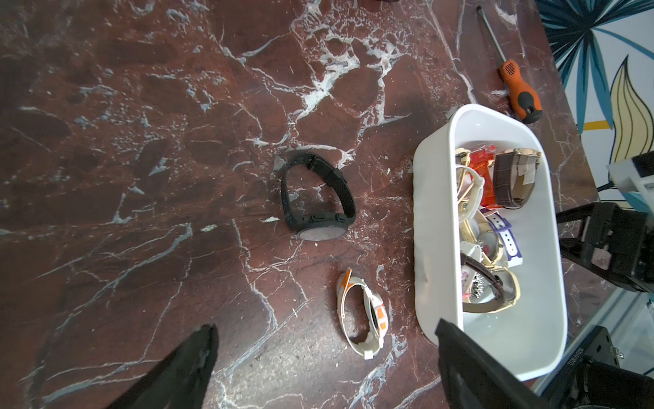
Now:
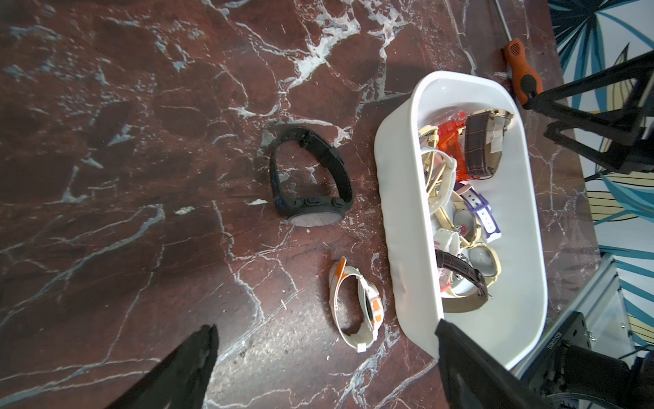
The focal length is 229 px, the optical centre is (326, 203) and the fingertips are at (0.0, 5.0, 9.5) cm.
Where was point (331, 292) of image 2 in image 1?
[338, 301]
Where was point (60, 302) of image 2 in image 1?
[108, 307]
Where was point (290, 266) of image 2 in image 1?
[300, 277]
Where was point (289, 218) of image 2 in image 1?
[298, 233]
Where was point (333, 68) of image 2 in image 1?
[336, 99]
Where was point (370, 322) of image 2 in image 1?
[376, 330]
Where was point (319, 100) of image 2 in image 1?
[324, 127]
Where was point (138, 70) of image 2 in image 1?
[173, 113]
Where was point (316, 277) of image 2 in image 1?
[324, 288]
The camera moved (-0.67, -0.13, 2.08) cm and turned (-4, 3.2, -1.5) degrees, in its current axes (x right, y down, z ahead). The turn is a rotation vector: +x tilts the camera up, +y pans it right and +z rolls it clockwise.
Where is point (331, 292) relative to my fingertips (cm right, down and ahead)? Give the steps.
In image 1: (338, 301)
Lens distortion: small
Corrected for the turn = (338, 301) rotated by (4, -3.2, 1.5) degrees = (323, 283)
Parallax in y = 283 - 292 = -9 px, too small to triangulate
Depth by eye ≈ 19.4 cm
Right of the camera ≈ 0.4 cm
Down from the camera ≈ 7.0 cm
Offset = (right, down, depth) - fingertips = (0.4, 7.0, 19.4) - (0.0, 5.0, 9.5) = (0.4, 2.0, 9.9) cm
Between the fingers? no
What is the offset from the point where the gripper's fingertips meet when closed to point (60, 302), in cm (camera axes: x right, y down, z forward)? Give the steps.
In image 1: (108, 307)
Lens distortion: small
Corrected for the turn = (108, 307) rotated by (4, -3.2, 1.5) degrees = (87, 288)
Parallax in x = 87 - 60 = 27 px
Pixels from centre = 87 - 326 = -239 px
Depth = (focal length × move right - pixels from centre × move ahead) / parallax = (229 × (-0.67) - (-239) × 2.08) / 27 = (-153.43 - (-497.12)) / 27 = 343.69 / 27 = 12.7 cm
Right of the camera ≈ -14.9 cm
Down from the camera ≈ 5.2 cm
Offset = (right, down, depth) - fingertips = (-14.9, 5.2, 12.7) - (0.0, 5.0, 9.5) = (-14.9, 0.2, 3.2) cm
Between the fingers? no
